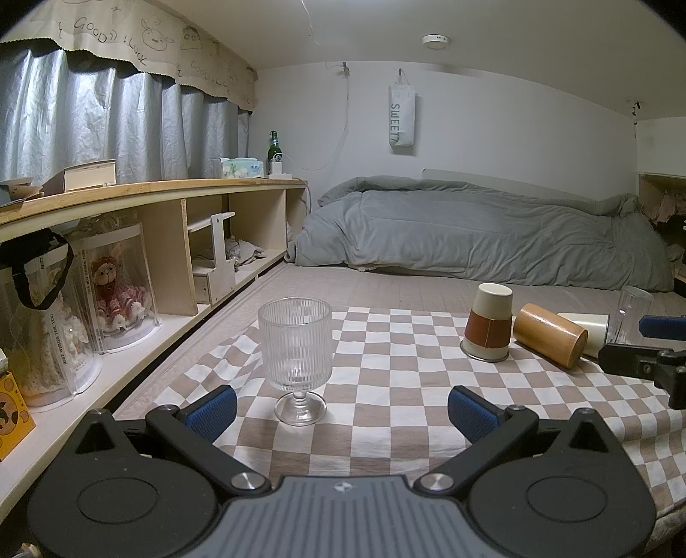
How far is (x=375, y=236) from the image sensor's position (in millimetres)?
1133

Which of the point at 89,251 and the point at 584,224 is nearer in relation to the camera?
the point at 89,251

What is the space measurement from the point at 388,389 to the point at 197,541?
0.362 meters

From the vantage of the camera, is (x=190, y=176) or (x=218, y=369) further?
(x=190, y=176)

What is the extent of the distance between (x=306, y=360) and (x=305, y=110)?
147.9 centimetres

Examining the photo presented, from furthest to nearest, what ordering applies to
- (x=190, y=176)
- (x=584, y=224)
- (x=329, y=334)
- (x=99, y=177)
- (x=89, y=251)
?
(x=584, y=224)
(x=190, y=176)
(x=89, y=251)
(x=99, y=177)
(x=329, y=334)

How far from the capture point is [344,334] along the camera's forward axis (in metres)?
0.521

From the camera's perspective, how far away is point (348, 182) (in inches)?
52.88

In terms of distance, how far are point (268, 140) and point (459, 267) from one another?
1.104 meters

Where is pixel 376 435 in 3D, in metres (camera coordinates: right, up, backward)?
(0.034, -0.125, -0.313)

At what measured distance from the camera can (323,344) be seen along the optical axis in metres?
0.304

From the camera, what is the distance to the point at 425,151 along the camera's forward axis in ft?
4.450

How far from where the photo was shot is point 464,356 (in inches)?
18.18

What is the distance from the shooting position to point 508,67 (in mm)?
1036

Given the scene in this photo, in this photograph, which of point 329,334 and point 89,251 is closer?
point 329,334

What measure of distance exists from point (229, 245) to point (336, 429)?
829mm

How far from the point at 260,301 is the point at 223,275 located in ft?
0.389

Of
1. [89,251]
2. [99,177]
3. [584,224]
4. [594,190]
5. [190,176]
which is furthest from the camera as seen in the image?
[594,190]

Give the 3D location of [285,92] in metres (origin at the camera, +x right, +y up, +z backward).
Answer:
(-0.290, 1.108, -1.308)

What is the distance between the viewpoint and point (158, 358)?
523 mm

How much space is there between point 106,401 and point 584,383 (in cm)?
70.9

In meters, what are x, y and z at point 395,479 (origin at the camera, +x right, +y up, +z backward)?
(0.011, -0.035, -0.062)

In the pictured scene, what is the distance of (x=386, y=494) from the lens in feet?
0.187
